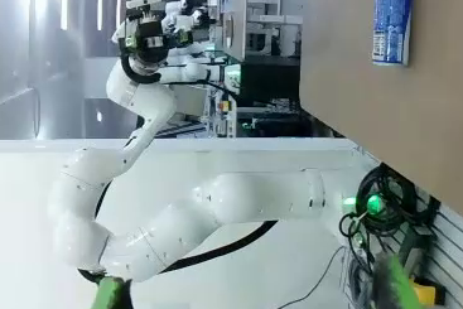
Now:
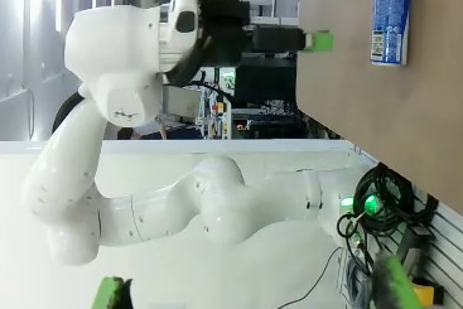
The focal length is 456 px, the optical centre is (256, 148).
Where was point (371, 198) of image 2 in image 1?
[374, 198]
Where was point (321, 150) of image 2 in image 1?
[324, 149]
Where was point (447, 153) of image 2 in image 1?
[447, 153]
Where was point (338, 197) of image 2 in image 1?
[341, 196]
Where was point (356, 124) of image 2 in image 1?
[358, 123]
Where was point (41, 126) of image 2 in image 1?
[46, 125]
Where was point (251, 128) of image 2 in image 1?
[256, 126]
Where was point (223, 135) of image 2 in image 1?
[228, 134]
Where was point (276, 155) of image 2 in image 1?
[281, 154]
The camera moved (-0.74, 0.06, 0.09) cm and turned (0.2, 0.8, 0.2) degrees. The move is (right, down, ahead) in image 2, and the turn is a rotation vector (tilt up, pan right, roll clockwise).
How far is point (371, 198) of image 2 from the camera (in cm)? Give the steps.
Match in image 1: (374, 198)
Lens distortion: small
Without the rotation = (374, 198) rotated by (-0.2, -0.8, -0.2) degrees = (367, 199)
Disparity in x = 367 - 371 = -4 px, too small to triangulate
Estimated depth ≈ 93.7 cm
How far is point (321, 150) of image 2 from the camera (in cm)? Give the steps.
Match in image 1: (324, 149)
Lens distortion: small
Without the rotation = (324, 149) rotated by (-0.2, -0.8, -0.2) degrees = (318, 150)
Disparity in x = 318 - 321 = -3 px, too small to triangulate
Estimated depth ≈ 196.1 cm
